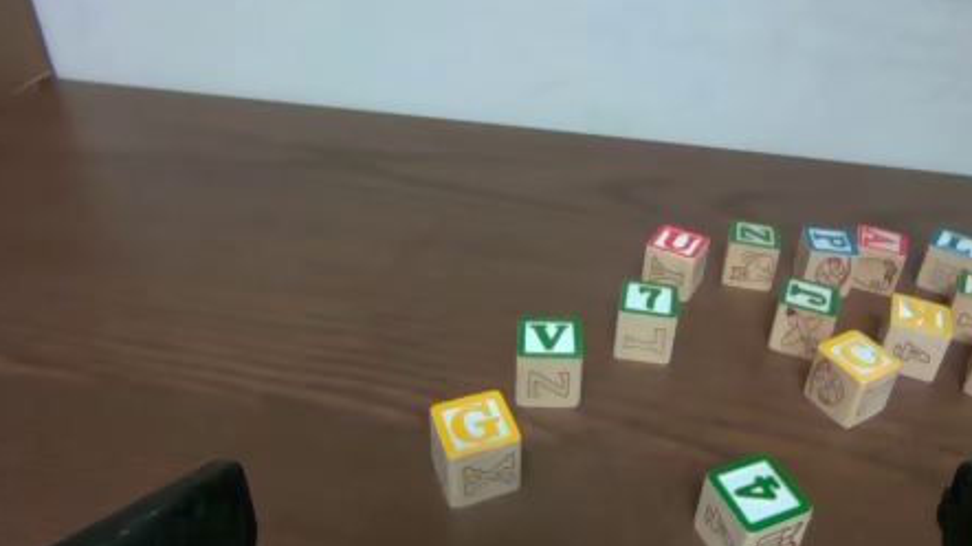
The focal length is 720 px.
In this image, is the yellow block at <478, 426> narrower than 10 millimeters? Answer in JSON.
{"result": false}

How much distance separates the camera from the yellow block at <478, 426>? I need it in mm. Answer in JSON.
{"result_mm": 287}

